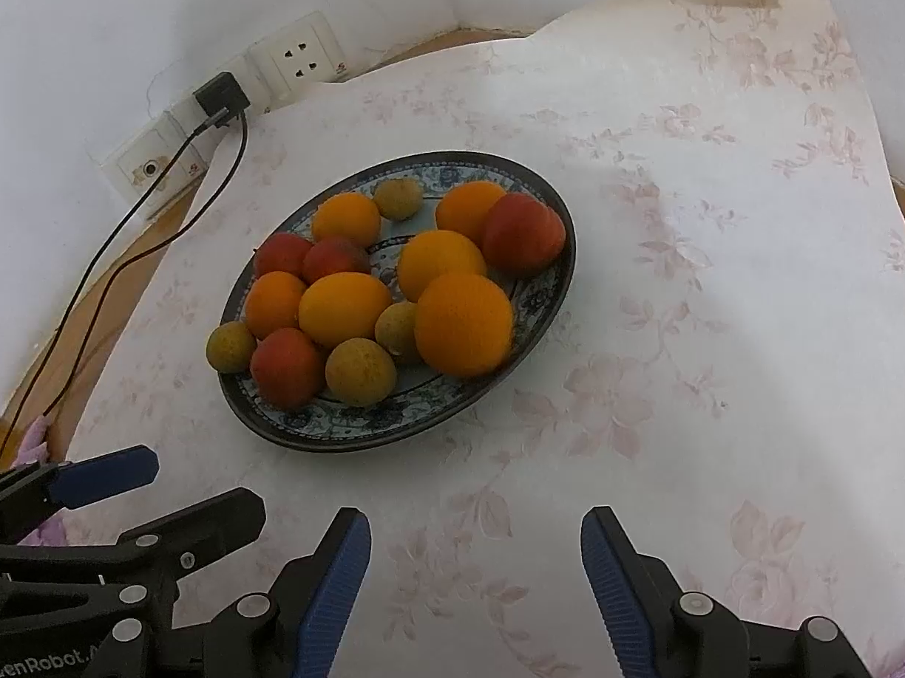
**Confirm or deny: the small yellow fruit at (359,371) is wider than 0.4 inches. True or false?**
True

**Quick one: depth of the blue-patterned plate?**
6.6 inches

